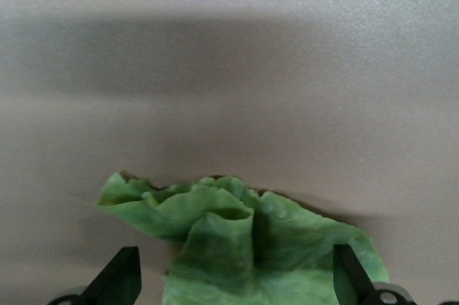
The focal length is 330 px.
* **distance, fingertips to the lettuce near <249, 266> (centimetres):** 2
